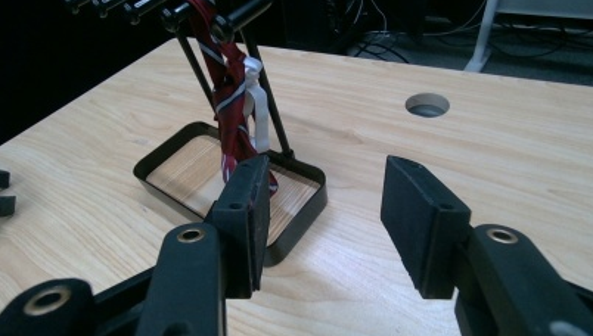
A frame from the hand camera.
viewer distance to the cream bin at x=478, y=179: Not in frame.
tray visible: True.
